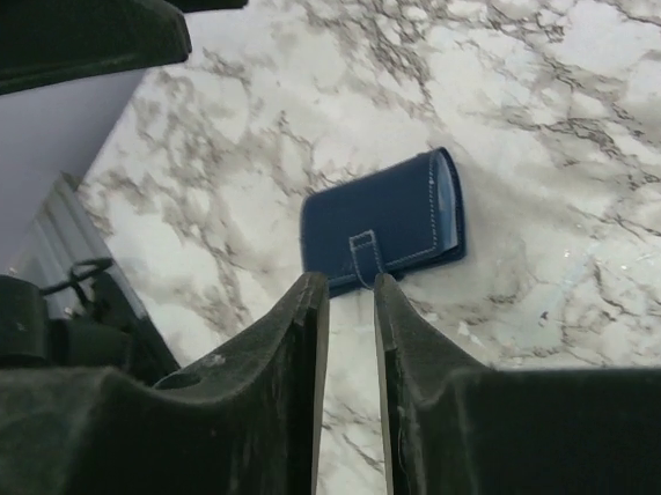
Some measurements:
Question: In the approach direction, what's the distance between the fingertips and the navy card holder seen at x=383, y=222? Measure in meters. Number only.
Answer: 0.108

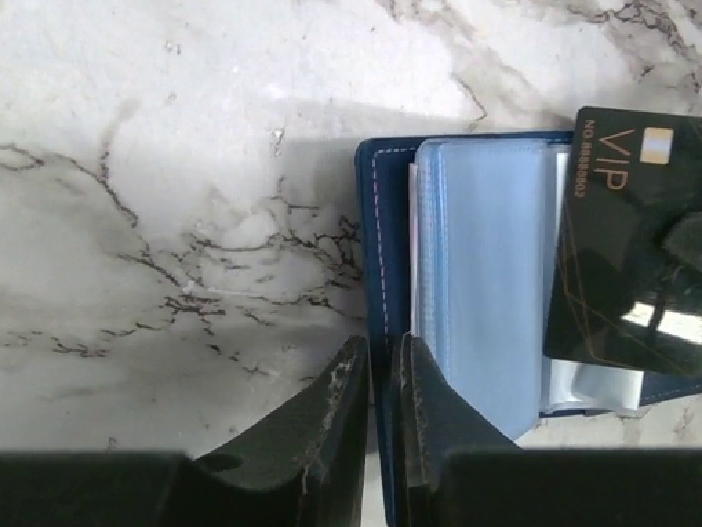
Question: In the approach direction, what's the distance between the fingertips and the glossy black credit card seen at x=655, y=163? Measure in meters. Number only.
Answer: 0.065

